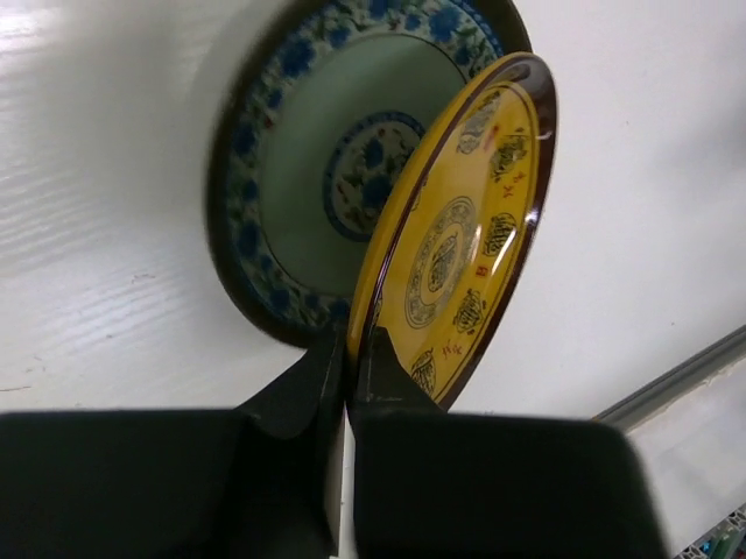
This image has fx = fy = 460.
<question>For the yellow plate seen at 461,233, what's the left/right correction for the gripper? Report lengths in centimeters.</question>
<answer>Right by 4.3 cm.</answer>
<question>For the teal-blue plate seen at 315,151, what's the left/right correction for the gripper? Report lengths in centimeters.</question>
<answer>Left by 1.6 cm.</answer>
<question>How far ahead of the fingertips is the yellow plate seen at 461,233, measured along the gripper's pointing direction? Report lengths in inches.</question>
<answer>About 2.3 in.</answer>
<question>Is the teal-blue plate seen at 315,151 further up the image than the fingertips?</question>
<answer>Yes.</answer>
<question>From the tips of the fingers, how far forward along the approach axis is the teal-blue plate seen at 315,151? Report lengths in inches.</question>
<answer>About 2.6 in.</answer>
